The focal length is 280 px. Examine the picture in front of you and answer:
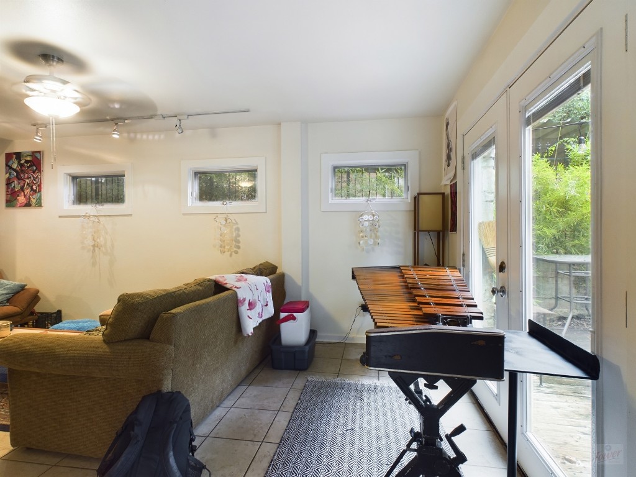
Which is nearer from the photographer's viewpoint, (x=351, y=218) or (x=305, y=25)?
(x=305, y=25)

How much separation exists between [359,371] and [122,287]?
3253 mm

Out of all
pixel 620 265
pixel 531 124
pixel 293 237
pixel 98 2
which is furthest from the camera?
pixel 293 237

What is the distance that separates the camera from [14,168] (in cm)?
388

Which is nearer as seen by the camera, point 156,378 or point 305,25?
point 156,378

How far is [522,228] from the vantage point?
142 cm

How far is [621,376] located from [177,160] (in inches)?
164

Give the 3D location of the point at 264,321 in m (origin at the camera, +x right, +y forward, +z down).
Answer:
(-0.54, 2.77, 0.83)

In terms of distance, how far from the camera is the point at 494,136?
5.77 feet

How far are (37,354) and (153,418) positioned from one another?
753mm

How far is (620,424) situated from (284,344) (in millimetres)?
2298

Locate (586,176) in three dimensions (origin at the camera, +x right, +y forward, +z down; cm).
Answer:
(96, 100, -22)

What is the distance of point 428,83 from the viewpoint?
250 cm

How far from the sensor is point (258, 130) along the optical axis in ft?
11.5

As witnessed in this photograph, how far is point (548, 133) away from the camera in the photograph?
4.00 feet

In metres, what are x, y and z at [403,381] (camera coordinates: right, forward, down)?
(0.33, 1.07, 0.55)

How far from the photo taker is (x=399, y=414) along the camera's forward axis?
1.96 meters

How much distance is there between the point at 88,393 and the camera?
1.50 metres

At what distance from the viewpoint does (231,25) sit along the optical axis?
177 centimetres

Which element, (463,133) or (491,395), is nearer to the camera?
(491,395)

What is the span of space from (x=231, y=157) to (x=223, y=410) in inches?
109

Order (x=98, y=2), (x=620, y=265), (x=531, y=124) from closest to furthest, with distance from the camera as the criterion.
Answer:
(x=620, y=265), (x=531, y=124), (x=98, y=2)

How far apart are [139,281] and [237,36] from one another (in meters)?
3.21
